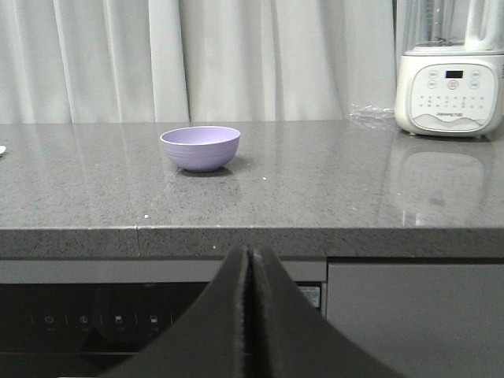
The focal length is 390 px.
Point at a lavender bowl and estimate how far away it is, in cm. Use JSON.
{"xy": [198, 149], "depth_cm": 59.0}
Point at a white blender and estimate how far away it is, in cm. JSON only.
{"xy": [450, 82], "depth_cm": 74.7}
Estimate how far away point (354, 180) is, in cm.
58.6
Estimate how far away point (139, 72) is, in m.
1.035
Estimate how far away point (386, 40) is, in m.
0.983
